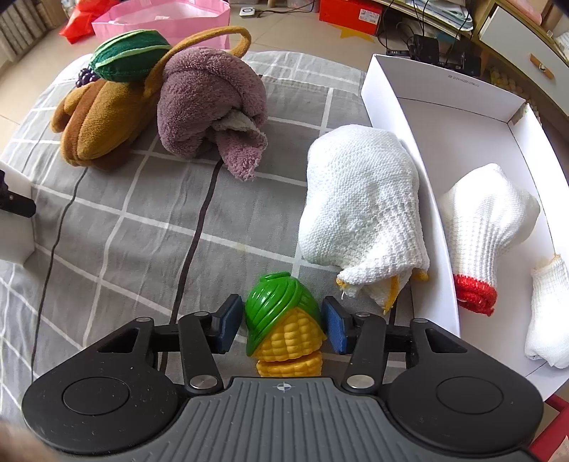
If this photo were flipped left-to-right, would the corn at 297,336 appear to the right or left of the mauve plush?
left
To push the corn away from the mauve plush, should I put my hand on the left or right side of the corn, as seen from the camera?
left
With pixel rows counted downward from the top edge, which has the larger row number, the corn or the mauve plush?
the corn
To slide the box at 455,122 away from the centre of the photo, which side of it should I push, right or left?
left
